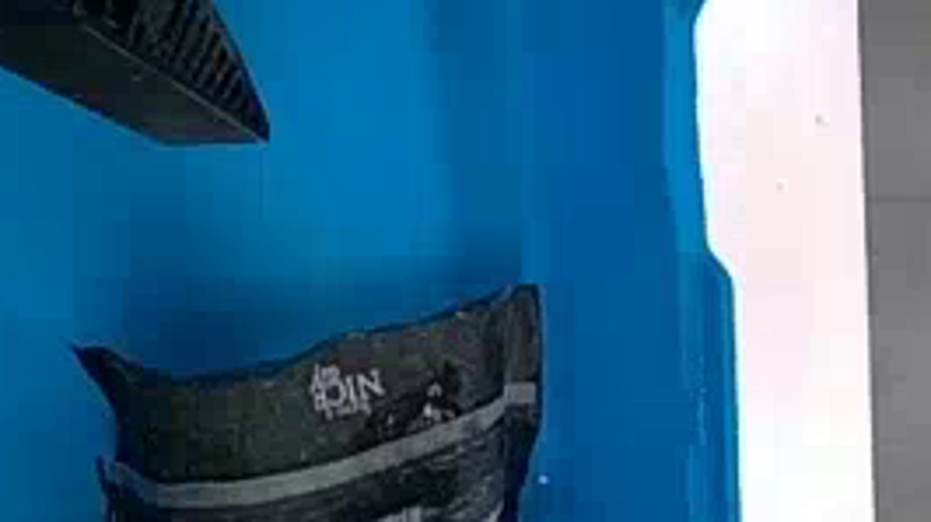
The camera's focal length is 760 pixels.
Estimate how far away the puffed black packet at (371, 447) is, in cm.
23.6
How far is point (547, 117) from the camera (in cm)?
27.3
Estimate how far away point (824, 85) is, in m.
0.389
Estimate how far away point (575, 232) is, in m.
0.272
